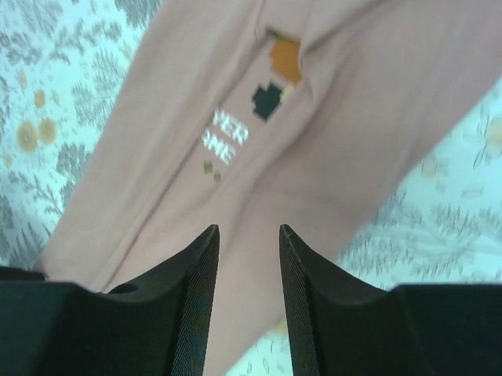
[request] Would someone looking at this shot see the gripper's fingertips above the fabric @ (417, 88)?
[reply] No.
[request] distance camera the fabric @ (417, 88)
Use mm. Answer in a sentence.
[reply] Relative to the camera, the fabric @ (417, 88) sits at a depth of 202mm.
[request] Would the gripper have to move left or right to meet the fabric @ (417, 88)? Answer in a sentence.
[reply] To bring the tool in line with the fabric @ (417, 88), nudge it right.
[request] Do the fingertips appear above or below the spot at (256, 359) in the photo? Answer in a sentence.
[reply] In the photo, the fingertips are above the spot at (256, 359).
